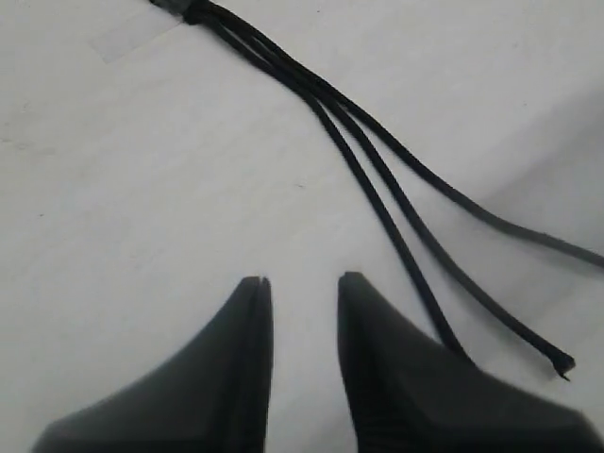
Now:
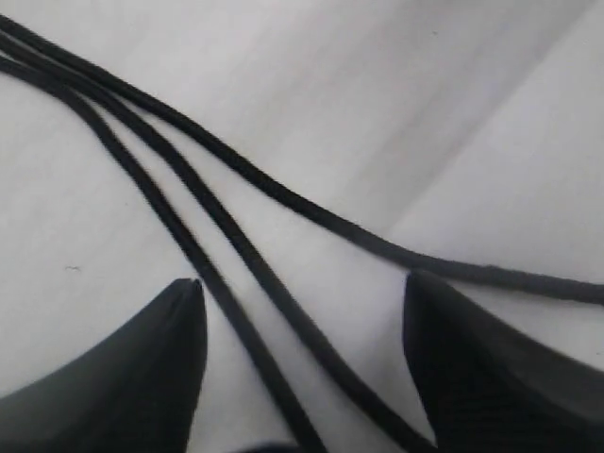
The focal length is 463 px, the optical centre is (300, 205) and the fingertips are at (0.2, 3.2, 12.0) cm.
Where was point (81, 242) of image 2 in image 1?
[305, 173]
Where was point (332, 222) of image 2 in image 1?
[458, 197]
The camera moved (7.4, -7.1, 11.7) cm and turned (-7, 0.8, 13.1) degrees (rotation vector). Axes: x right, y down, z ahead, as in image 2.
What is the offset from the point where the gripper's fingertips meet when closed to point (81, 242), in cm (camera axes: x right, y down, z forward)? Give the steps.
Match in image 1: (305, 173)
Lens distortion: small
Corrected for the turn = (305, 173) rotated by (7, -0.8, -13.1) degrees = (285, 116)
Shift in x = 285 - 81 = 204 px
Pixels from centre = 285 - 300 = -15 px
Depth = (focal length * move right - pixels from centre * move ahead) / shift = (463 * 7.4 - (-15) * 11.7) / 204 = (3426.2 - (-175.5)) / 204 = 3601.7 / 204 = 17.7 cm
Right of the camera = (x - centre x) * depth / focal length = (81 - 300) * 17.7 / 463 = -8.4 cm
Down from the camera = (y - centre y) * depth / focal length = (242 - 205) * 17.7 / 463 = 1.4 cm
From the fingertips = (right, down, depth) - fingertips = (-8.4, 1.4, 17.7) - (0.2, 3.2, 12.0) = (-8.6, -1.8, 5.7) cm
Between the fingers? no
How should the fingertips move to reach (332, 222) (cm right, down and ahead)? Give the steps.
Match in image 1: (458, 197)
Lens distortion: small
Corrected for the turn = (458, 197) rotated by (7, -0.8, -13.1) degrees = (441, 105)
Shift in y = 105 - 222 = -117 px
Pixels from centre = 105 - 205 = -100 px
Depth = (focal length * move down - pixels from centre * move ahead) / shift = (463 * (-7.1) - (-100) * 11.7) / (-117) = (-3287.3 - (-1170)) / (-117) = -2117.3 / (-117) = 18.1 cm
Right of the camera = (x - centre x) * depth / focal length = (332 - 300) * 18.1 / 463 = 1.3 cm
Down from the camera = (y - centre y) * depth / focal length = (222 - 205) * 18.1 / 463 = 0.7 cm
From the fingertips = (right, down, depth) - fingertips = (1.3, 0.7, 18.1) - (0.2, 3.2, 12.0) = (1.1, -2.5, 6.1) cm
Between the fingers? no
